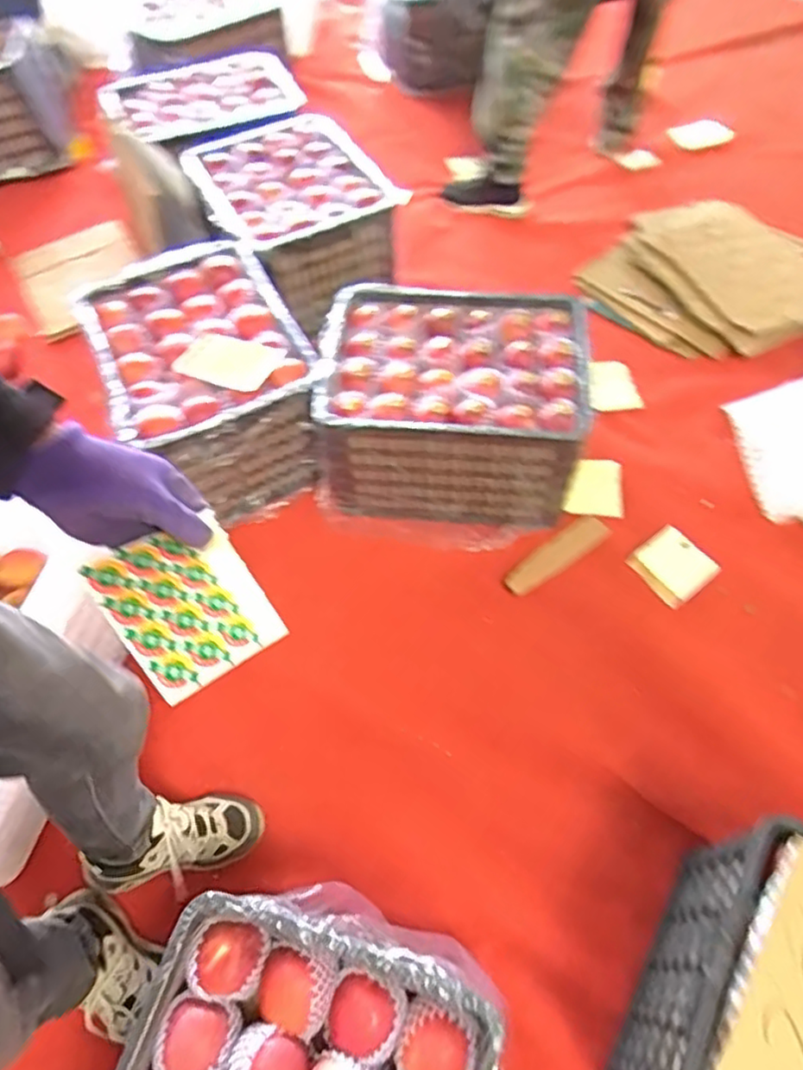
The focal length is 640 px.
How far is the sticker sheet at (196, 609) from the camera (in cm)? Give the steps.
Edge pixels: (137, 541), (223, 676)
Real size ≈ 12.0 cm
Size in pixels = sqrt((223 - 137)^2 + (676 - 541)^2) = 160 px
Depth = focal length * real size / size in pixels = 640 * 12.0 / 160 = 48.0 cm
